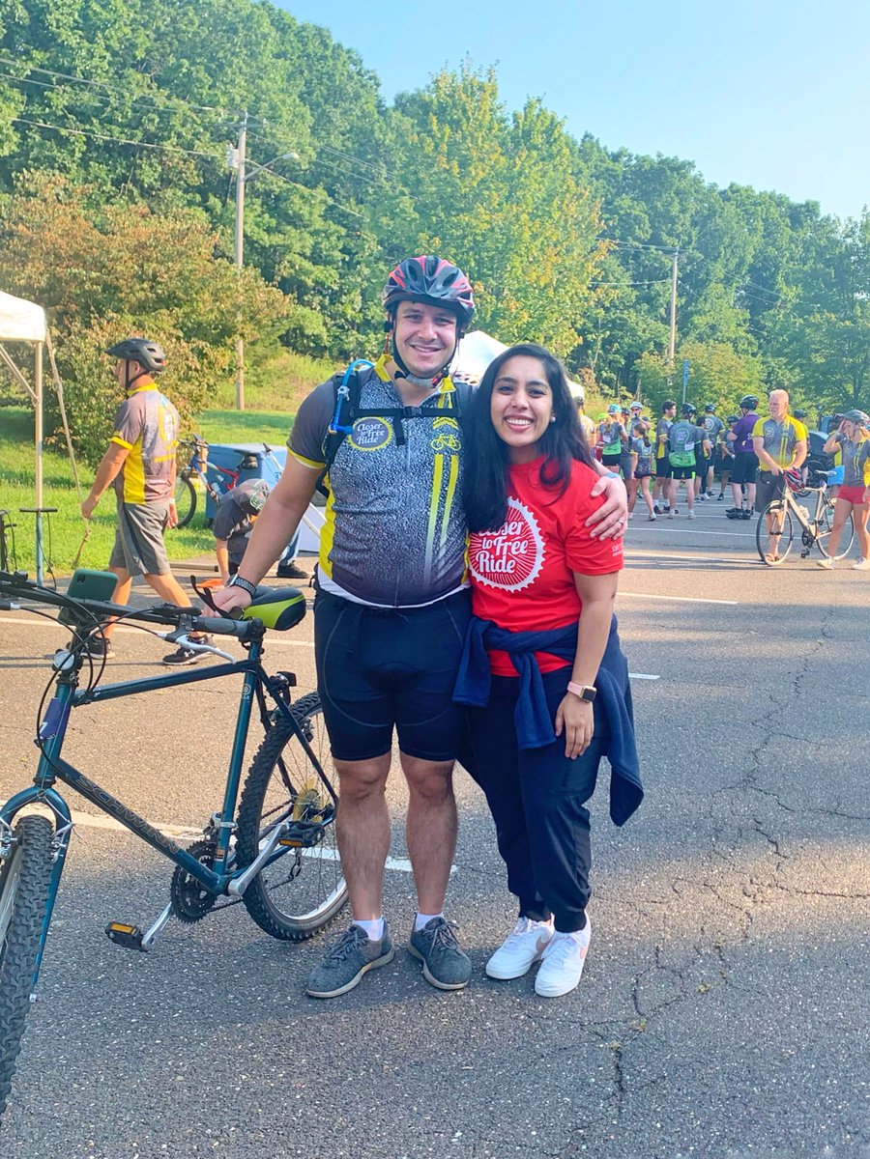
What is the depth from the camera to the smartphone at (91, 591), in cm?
265.0
